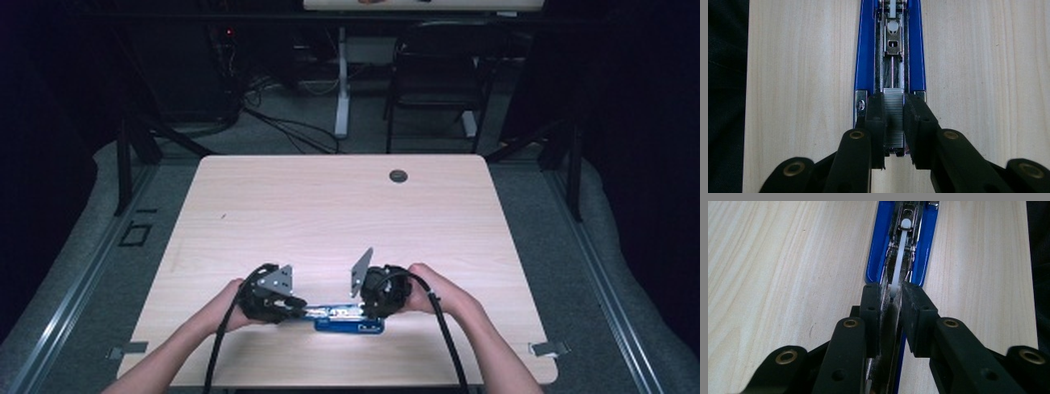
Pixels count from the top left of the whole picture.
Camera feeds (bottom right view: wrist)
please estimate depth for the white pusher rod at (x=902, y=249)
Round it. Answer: roughly 11cm
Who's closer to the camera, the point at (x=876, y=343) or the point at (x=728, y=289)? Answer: the point at (x=876, y=343)
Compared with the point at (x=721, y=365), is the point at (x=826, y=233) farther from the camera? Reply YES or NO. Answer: YES
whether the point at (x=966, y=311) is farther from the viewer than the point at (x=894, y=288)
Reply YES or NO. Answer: YES
